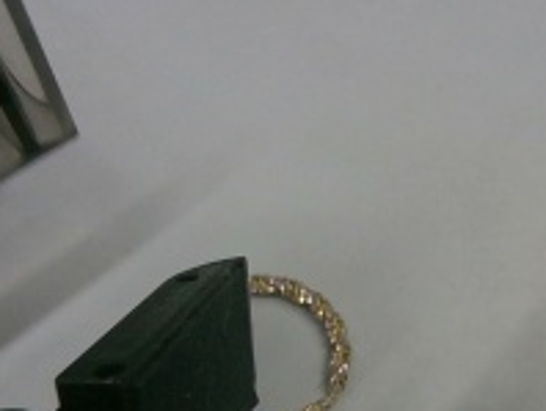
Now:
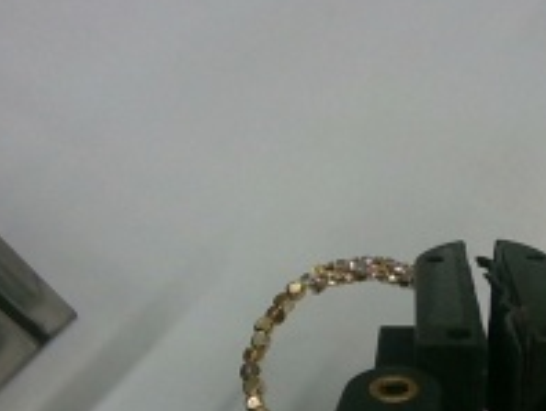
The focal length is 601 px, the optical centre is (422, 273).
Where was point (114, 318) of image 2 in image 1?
[95, 213]
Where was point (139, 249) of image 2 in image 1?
[132, 145]
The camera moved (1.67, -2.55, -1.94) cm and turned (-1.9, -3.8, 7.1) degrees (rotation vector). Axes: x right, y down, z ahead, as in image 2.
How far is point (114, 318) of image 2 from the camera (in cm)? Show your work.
Match in image 1: (95, 213)
Lens distortion: small
Without the rotation = (95, 213) rotated by (1.9, 3.8, -7.1) degrees = (138, 232)
Parallax in y = 232 - 318 = -86 px
Pixels from centre = 232 - 273 = -41 px
Depth = (focal length * move down - pixels from centre * move ahead) / parallax = (601 * (-2.55) - (-41) * (-1.94)) / (-86) = (-1532.55 - 79.54) / (-86) = -1612.09 / (-86) = 18.7 cm
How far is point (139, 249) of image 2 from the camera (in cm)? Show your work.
Match in image 1: (132, 145)
Lens distortion: small
Without the rotation = (132, 145) rotated by (1.9, 3.8, -7.1) degrees = (164, 162)
Parallax in y = 162 - 249 = -87 px
Pixels from centre = 162 - 273 = -111 px
Depth = (focal length * move down - pixels from centre * move ahead) / parallax = (601 * (-2.55) - (-111) * (-1.94)) / (-87) = (-1532.55 - 215.34) / (-87) = -1747.89 / (-87) = 20.1 cm
